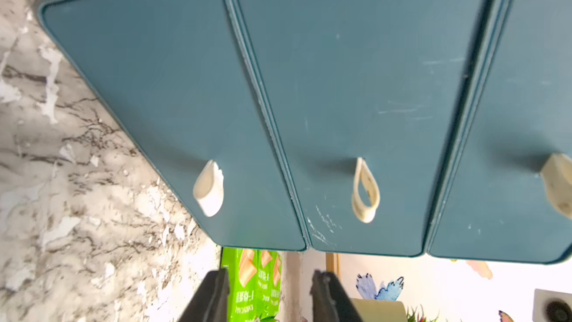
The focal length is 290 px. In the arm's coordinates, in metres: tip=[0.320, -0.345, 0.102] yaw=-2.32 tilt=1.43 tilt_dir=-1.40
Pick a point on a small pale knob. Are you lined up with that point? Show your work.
Small pale knob: at (571, 187)
Where the gripper would land if lowered vertically: (61, 281)
Offset right in the image ~ 0.020 m
Offset up in the image ~ 0.028 m
Image right, in the arm's axes = (cos(yaw), sin(yaw)) = (cos(-2.32), sin(-2.32)) = (-0.681, -0.732)
Image up, in the arm's axes = (-sin(yaw), cos(yaw)) = (0.732, -0.681)
Move = offset right * image right + offset up * image up = 0.020 * (-0.681, -0.732) + 0.028 * (0.732, -0.681) = (0.007, -0.034) m
New position = tip + move = (0.320, -0.345) + (0.007, -0.034) = (0.327, -0.379) m
Length of the move = sqrt(0.007**2 + (-0.034)**2) = 0.035 m
Lined up (within 0.02 m)? 0.035 >= 0.02, so no
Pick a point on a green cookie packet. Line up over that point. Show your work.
Green cookie packet: at (238, 258)
Where the gripper would land if lowered vertically: (61, 281)
Offset right in the image ~ 0.143 m
Offset up in the image ~ 0.010 m
Image right, in the arm's axes = (cos(yaw), sin(yaw)) = (cos(-2.32), sin(-2.32)) = (-0.681, -0.732)
Image up, in the arm's axes = (-sin(yaw), cos(yaw)) = (0.732, -0.681)
Move = offset right * image right + offset up * image up = 0.143 * (-0.681, -0.732) + 0.010 * (0.732, -0.681) = (-0.090, -0.111) m
New position = tip + move = (0.320, -0.345) + (-0.090, -0.111) = (0.230, -0.456) m
Length of the move = sqrt((-0.090)**2 + (-0.111)**2) = 0.143 m
Lined up before the move (within 0.02 m)? 0.143 >= 0.02, so no
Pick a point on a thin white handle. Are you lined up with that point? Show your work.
Thin white handle: at (365, 213)
Where the gripper would land if lowered vertically: (61, 281)
Offset right in the image ~ 0.028 m
Offset up in the image ~ 0.024 m
Image right, in the arm's axes = (cos(yaw), sin(yaw)) = (cos(-2.32), sin(-2.32)) = (-0.681, -0.732)
Image up, in the arm's axes = (-sin(yaw), cos(yaw)) = (0.732, -0.681)
Move = offset right * image right + offset up * image up = 0.028 * (-0.681, -0.732) + 0.024 * (0.732, -0.681) = (-0.002, -0.037) m
New position = tip + move = (0.320, -0.345) + (-0.002, -0.037) = (0.318, -0.382) m
Length of the move = sqrt((-0.002)**2 + (-0.037)**2) = 0.037 m
Lined up (within 0.02 m)? 0.037 >= 0.02, so no
